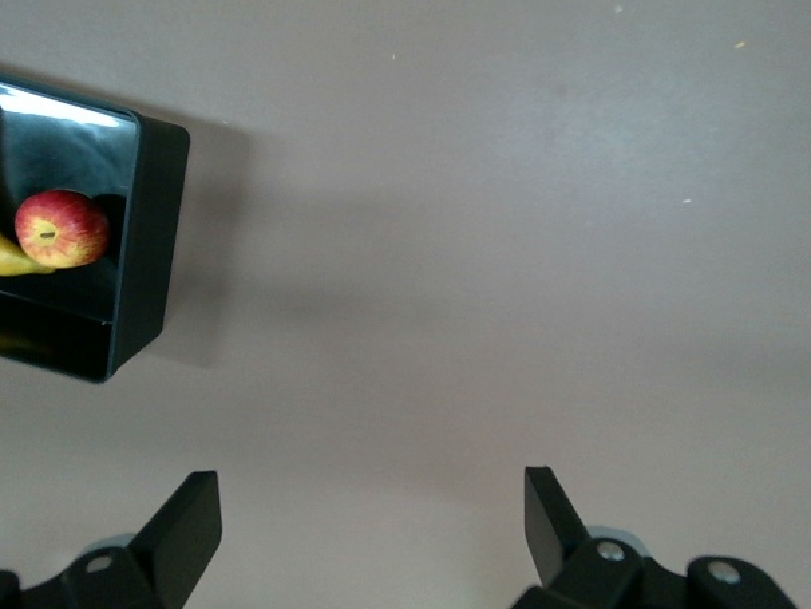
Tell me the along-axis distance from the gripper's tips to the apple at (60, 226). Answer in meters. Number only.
0.314
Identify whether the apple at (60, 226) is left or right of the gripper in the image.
left
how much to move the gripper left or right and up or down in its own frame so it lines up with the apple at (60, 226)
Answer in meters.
left: 0.299, up: 0.081
